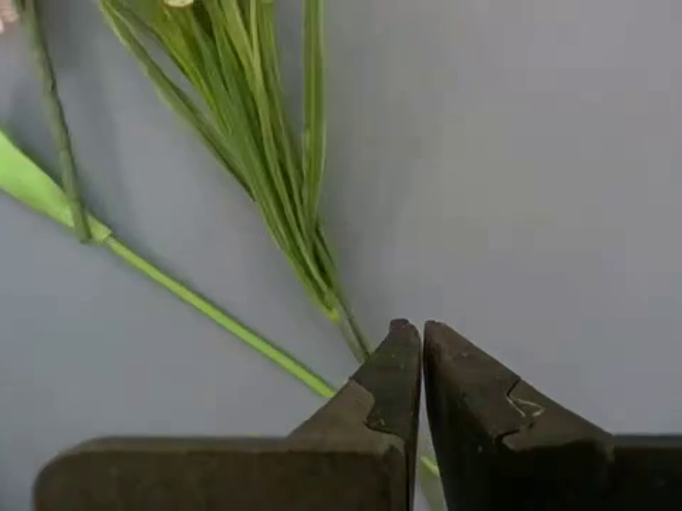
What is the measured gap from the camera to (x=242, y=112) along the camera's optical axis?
0.169 m

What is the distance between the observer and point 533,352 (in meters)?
0.185

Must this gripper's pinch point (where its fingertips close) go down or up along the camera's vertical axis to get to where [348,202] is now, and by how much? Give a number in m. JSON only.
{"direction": "up", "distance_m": 0.041}

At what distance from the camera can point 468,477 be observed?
0.222ft

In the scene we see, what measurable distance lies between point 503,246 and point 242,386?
0.412ft

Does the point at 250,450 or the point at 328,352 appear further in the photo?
the point at 328,352

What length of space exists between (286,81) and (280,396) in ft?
0.428

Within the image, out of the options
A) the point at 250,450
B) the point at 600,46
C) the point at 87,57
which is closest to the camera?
the point at 250,450

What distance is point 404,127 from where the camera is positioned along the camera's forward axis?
0.180 meters

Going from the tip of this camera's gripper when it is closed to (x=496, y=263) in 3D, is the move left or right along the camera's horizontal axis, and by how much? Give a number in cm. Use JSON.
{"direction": "right", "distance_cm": 4.4}

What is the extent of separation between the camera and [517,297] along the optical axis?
18.3 centimetres

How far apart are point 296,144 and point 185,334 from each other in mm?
94

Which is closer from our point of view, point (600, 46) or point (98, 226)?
point (600, 46)

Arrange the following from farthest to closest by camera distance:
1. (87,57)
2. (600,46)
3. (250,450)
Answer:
(87,57), (600,46), (250,450)

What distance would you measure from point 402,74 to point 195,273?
0.117m

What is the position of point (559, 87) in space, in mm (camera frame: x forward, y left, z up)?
(171, -84, 65)

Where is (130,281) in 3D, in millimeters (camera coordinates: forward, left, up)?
(202, 89, -11)

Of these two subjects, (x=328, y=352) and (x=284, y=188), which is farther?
(x=328, y=352)

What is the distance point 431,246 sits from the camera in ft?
0.605

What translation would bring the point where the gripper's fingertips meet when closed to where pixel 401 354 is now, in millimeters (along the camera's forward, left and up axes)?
(-24, 8, 2)

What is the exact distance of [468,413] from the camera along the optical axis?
67mm

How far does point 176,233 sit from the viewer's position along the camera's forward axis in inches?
7.75

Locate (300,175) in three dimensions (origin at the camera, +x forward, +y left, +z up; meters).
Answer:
(0.178, 0.015, 0.031)

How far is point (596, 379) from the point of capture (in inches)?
7.22

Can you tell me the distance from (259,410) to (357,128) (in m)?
0.127

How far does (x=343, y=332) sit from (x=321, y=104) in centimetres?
9.2

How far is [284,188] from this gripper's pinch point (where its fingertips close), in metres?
0.088
